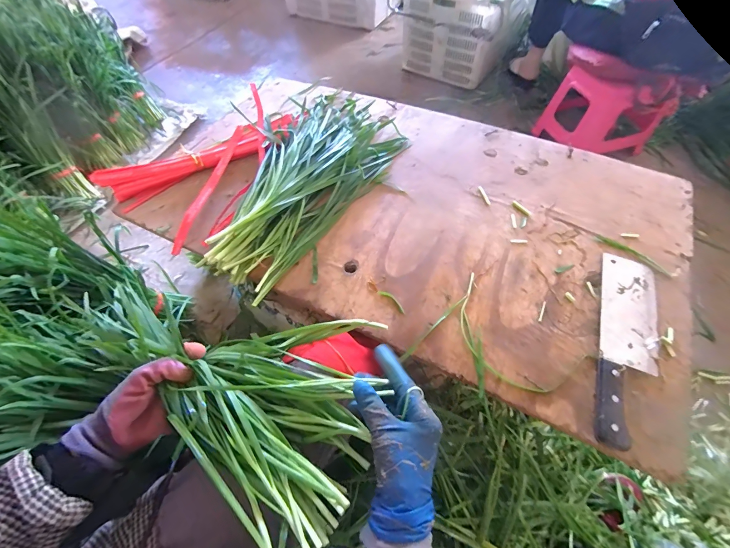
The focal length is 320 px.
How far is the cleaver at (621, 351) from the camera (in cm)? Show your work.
Opposite edges: (633, 260), (623, 450)
True size ≈ 24.0 cm
Apparent size = √((633 − 623)² + (450 − 260)²) = 190 px
Depth = focal length × true size ÷ apparent size = 320 × 24.0 ÷ 190 = 40.4 cm
